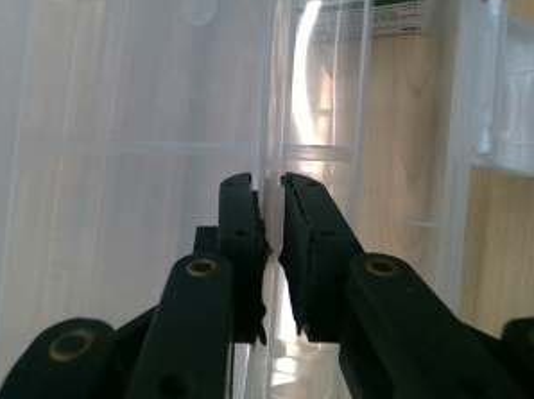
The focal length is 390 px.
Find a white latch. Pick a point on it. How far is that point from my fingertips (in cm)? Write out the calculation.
Where the fingertips would meet: pixel (261, 209), depth: about 11.4 cm
White latch: pixel (500, 45), depth: about 14.8 cm
Ahead = object depth - fingertip depth = 14.8 - 11.4 = 3.4 cm
Right of the fingertips: about 9.5 cm
Down from the fingertips: about -6.0 cm
Straight-line distance = sqrt(ahead^2 + right^2 + down^2) = sqrt(3.4^2 + 9.5^2 + (-6.0)^2) = 11.7 cm
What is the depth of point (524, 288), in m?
0.217
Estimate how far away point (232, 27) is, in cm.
19.7
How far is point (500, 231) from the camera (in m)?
0.223
